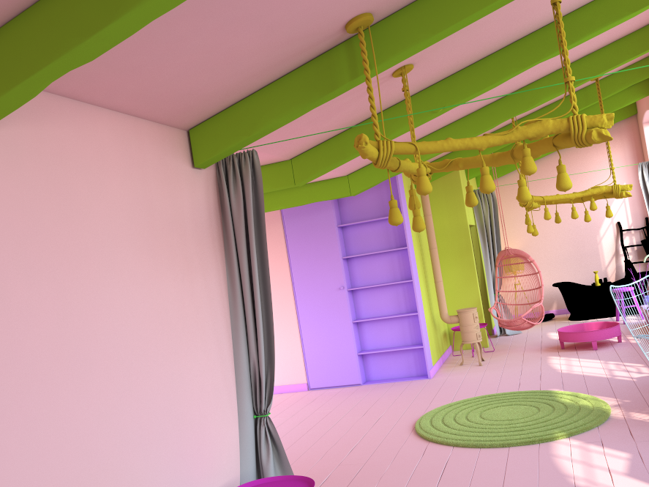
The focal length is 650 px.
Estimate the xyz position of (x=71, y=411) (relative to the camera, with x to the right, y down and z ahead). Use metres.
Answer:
(-1.25, 0.83, 3.23)

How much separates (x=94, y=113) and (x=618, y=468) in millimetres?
4348

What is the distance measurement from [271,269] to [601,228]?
7459 mm

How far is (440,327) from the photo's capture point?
1047 cm

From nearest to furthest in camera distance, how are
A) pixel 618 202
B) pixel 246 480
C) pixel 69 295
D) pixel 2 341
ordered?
pixel 2 341, pixel 69 295, pixel 246 480, pixel 618 202

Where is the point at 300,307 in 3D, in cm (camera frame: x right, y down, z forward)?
(-36, 95, 967)

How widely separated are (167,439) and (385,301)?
5.87 meters

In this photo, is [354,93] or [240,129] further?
[354,93]

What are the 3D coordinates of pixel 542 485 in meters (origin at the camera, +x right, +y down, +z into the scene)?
(1.57, 1.74, 4.66)

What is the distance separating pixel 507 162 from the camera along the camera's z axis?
4822 millimetres

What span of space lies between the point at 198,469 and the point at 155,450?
0.50 m

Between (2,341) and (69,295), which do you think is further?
(69,295)

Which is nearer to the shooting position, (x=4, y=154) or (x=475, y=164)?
(x=4, y=154)

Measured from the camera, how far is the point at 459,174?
1106cm

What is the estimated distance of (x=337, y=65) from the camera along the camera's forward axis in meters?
4.38

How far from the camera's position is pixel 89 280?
11.5 feet

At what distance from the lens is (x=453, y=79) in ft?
20.1

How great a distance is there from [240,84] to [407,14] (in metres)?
1.19

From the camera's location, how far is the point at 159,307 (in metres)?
4.09

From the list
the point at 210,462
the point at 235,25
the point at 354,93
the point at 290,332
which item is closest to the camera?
the point at 235,25

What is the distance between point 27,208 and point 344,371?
684cm

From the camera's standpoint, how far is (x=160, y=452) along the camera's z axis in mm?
3863

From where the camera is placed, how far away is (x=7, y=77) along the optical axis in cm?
275
